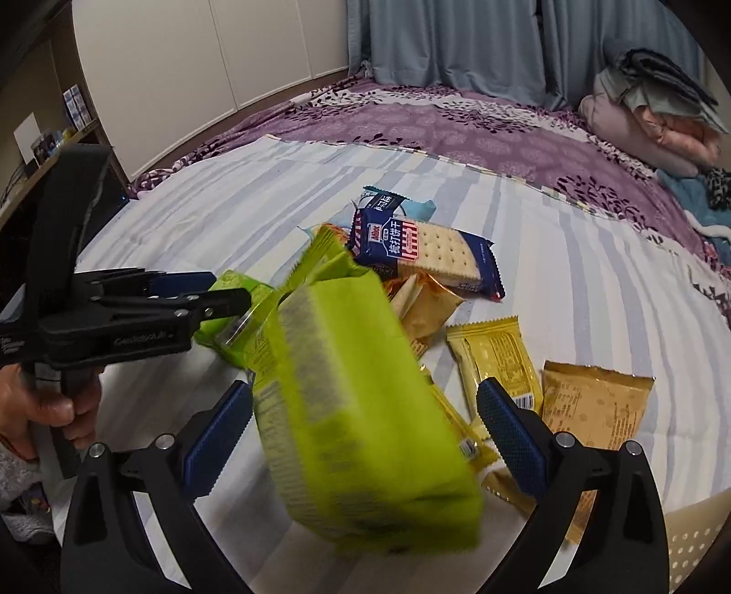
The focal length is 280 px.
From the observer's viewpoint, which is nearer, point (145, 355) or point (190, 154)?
point (145, 355)

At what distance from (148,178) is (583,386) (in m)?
0.88

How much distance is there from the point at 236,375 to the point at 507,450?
0.17 m

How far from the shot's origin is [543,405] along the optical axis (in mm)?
130

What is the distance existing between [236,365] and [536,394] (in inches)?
7.74

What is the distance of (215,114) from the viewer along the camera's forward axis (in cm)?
65.3

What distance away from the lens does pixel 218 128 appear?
0.69 metres

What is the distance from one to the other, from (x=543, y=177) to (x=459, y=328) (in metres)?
0.53

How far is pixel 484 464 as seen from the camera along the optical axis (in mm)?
120

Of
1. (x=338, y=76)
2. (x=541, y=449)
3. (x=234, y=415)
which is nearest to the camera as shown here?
(x=541, y=449)

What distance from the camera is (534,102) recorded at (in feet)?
2.72

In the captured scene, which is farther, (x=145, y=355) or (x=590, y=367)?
(x=590, y=367)

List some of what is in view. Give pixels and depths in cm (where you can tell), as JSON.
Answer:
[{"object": "blue cracker pack", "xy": [430, 256], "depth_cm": 18.7}, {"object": "large lime-green bag", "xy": [361, 411]}, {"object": "tan pack", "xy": [594, 411], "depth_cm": 10.1}, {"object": "white perforated basket", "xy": [695, 535]}]

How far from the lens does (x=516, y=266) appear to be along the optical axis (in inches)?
8.70

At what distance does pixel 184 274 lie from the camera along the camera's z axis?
0.19m

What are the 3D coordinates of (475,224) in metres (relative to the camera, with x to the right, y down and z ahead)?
(0.113, -0.078, 0.264)

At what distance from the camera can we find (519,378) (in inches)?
5.67

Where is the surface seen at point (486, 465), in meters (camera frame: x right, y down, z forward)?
(0.065, 0.088, 0.121)
